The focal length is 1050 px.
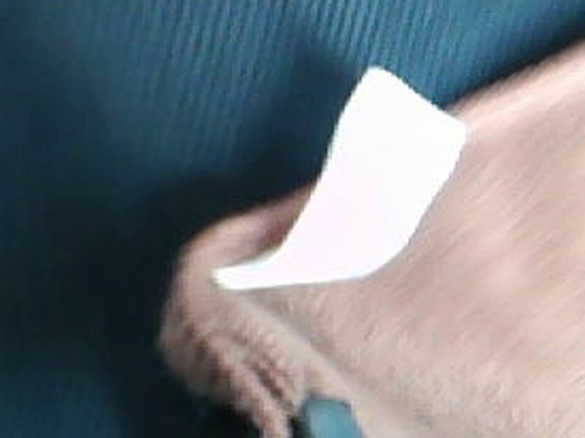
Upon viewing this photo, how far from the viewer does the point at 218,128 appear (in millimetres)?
150

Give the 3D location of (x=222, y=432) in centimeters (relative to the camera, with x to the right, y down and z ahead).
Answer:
(-0.7, 2.2, 10.6)

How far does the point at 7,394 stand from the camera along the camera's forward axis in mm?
142

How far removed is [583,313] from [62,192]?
8.6 cm

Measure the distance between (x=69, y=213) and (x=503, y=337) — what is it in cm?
7.0

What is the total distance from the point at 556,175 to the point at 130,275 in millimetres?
71

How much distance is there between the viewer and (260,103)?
0.152 meters

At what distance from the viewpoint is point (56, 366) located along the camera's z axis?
0.471ft

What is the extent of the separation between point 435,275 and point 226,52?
47mm

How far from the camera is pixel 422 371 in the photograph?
0.527 feet

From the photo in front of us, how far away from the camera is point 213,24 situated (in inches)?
5.85

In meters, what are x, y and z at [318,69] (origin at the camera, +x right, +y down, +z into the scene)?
(0.004, -0.022, 0.154)

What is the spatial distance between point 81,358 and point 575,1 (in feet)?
0.314

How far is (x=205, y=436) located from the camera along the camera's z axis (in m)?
0.106

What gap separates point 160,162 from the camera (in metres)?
0.147

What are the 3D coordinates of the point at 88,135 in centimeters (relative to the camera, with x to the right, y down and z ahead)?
(-2.8, -1.2, 14.3)

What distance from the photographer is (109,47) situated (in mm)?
144
